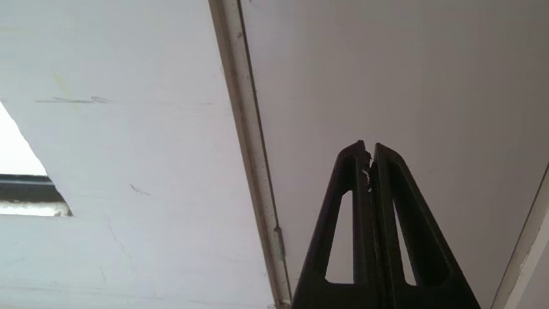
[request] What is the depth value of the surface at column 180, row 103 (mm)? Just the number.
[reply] 713
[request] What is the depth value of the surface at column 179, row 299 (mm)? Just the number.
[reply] 1114
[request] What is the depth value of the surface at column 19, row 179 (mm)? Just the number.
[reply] 1021
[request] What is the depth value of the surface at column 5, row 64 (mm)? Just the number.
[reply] 734
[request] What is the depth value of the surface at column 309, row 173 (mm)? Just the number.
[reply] 798
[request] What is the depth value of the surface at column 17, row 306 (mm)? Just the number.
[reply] 1301
